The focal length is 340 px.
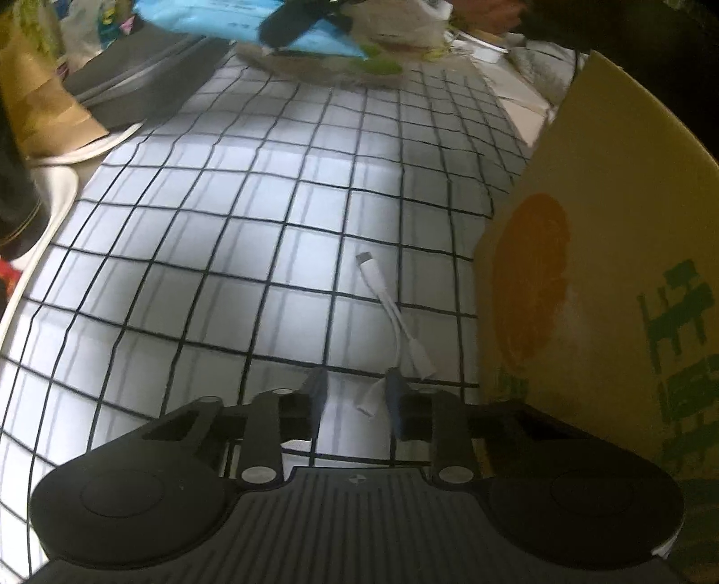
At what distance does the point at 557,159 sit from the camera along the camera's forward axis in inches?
5.06

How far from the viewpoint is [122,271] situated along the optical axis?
0.576ft

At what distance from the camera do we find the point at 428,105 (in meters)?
0.35

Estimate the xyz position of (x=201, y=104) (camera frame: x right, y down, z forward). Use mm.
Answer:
(-163, -204, 280)

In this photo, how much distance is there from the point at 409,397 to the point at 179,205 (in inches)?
8.02

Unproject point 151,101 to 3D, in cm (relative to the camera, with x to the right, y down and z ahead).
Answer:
(-18.1, -17.5, 21.6)

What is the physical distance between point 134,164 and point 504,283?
29.8 cm

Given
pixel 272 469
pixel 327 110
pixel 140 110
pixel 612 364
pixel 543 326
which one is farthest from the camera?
pixel 327 110

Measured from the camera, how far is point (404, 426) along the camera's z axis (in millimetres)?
98

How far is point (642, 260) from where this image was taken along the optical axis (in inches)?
2.95

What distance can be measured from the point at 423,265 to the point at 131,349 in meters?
0.19

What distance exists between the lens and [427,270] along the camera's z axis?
216 mm

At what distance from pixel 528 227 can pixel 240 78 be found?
14.30 inches

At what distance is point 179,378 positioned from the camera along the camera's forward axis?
0.500 feet

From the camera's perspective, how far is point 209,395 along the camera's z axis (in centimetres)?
15.2

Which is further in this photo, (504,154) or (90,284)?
(504,154)

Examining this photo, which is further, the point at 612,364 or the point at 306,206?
the point at 306,206
